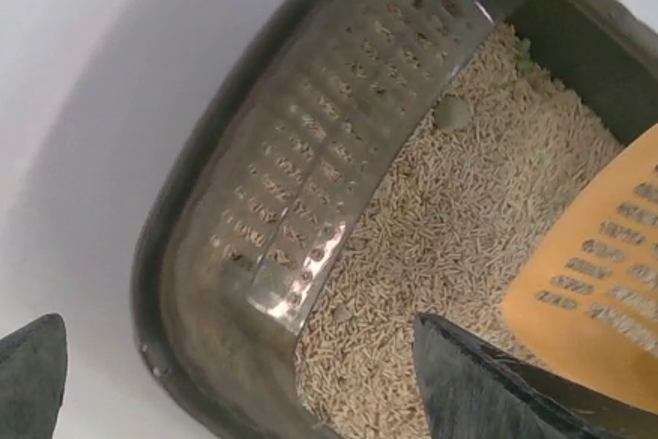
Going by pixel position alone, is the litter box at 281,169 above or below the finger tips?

above

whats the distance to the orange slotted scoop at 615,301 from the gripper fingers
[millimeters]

155 mm

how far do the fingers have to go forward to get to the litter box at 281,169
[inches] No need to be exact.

4 in

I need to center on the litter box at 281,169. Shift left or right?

right

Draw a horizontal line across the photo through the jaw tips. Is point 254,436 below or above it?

below

